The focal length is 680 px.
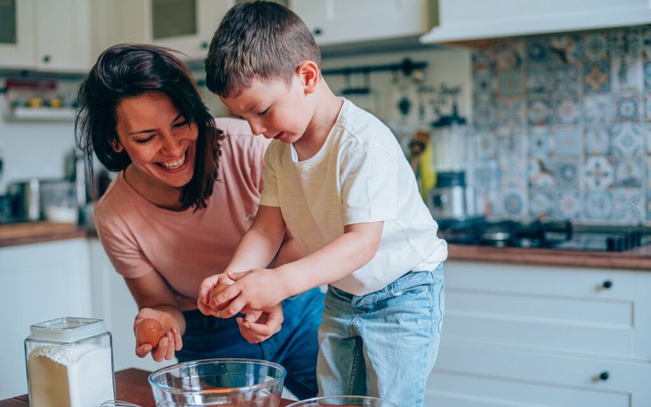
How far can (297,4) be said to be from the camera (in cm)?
258

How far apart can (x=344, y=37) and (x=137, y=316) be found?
1.67 metres

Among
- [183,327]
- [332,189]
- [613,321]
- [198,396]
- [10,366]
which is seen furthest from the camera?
[10,366]

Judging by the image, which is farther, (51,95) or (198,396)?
(51,95)

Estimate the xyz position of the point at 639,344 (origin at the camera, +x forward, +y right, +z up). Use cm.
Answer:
(182, 84, -38)

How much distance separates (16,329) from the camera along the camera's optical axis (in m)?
2.56

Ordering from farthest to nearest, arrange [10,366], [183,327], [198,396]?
[10,366] > [183,327] > [198,396]

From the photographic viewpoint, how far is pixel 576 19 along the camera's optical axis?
2.03 m

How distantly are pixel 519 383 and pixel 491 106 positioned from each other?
1.03m

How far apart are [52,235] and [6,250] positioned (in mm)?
195

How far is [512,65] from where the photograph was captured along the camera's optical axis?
97.1 inches

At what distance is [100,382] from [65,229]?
2.01 meters

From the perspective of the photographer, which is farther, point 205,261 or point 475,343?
point 475,343

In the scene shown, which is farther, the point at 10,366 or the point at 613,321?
the point at 10,366

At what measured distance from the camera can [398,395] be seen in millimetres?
1081

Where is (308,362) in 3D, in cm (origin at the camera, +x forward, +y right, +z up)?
(140, -4, -33)

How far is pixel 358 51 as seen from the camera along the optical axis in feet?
9.07

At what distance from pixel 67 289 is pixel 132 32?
1190mm

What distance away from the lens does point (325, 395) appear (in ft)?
3.75

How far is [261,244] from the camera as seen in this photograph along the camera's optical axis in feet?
3.70

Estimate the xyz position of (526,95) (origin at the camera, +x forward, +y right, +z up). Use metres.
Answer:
(2.45, 0.72, 0.39)

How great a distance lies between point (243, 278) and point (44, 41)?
8.32ft

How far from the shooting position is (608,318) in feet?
6.08
